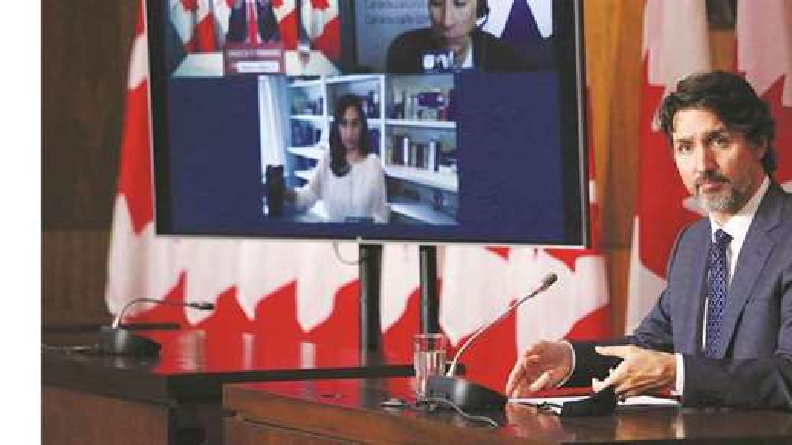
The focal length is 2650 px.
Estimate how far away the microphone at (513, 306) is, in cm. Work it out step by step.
Edge pixels: (445, 372), (553, 272)
True size across the view ≈ 26.4 cm
Apparent size = sqrt((553 - 445)^2 + (372 - 272)^2) = 147 px
Depth = focal length * true size / apparent size = 2650 * 26.4 / 147 = 475.9 cm
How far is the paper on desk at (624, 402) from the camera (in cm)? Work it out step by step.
Edge pixels: (508, 400), (678, 401)
True size across the view ≈ 31.2 cm
Apparent size = sqrt((678 - 508)^2 + (401 - 400)^2) = 170 px
Depth = focal length * true size / apparent size = 2650 * 31.2 / 170 = 486.4 cm
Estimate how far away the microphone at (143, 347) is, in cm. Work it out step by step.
Edge pixels: (100, 350), (214, 306)
True size across the view ≈ 33.7 cm
Apparent size = sqrt((214 - 100)^2 + (350 - 306)^2) = 122 px
Depth = focal length * true size / apparent size = 2650 * 33.7 / 122 = 732.0 cm
